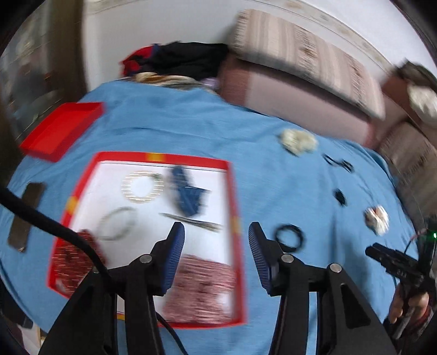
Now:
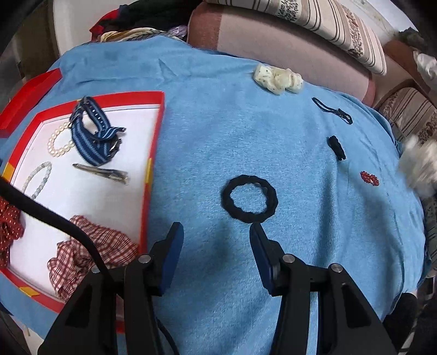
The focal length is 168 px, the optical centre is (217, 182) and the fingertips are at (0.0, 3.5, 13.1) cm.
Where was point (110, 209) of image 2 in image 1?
[210, 250]
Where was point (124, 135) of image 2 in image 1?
[208, 195]
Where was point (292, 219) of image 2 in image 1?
[313, 249]
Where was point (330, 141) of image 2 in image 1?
[335, 193]
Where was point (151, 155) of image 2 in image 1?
[234, 213]
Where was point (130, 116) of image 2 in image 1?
[202, 175]
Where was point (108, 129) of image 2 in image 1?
[192, 188]
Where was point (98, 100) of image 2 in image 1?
[172, 158]
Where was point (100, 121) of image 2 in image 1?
[184, 180]
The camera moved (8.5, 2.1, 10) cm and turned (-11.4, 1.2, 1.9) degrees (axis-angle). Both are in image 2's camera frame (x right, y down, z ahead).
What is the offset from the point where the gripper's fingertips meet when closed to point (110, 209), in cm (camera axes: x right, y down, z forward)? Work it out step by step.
Match in image 1: (210, 250)
Lens distortion: too large to triangulate
Depth ≈ 13.6 cm
Right of the camera ≈ -10.3 cm
Down from the camera ≈ 2.5 cm
From the fingertips = (right, down, depth) − fingertips = (-10.3, 2.5, 13.6) − (0.0, 3.5, 13.1) = (-10.3, -1.0, 0.5) cm
Would the fingertips close on that exact spot? no
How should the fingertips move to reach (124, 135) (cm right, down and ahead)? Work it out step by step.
Match in image 1: (208, 195)
Lens distortion: too large to triangulate
Depth ≈ 17.8 cm
Right of the camera ≈ -11.4 cm
Down from the camera ≈ -5.8 cm
From the fingertips = (right, down, depth) − fingertips = (-11.4, -5.8, 17.8) − (0.0, 3.5, 13.1) = (-11.4, -9.3, 4.7) cm
Would the fingertips close on that exact spot? no
